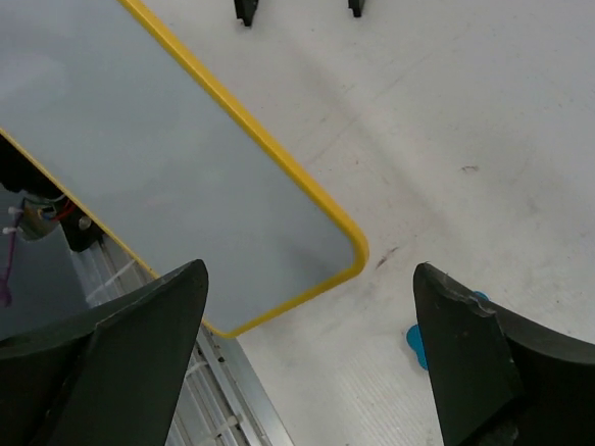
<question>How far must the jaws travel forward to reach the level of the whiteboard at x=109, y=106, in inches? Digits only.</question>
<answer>4.0</answer>
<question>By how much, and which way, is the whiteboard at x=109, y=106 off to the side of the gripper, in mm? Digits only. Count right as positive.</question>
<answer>-111</answer>
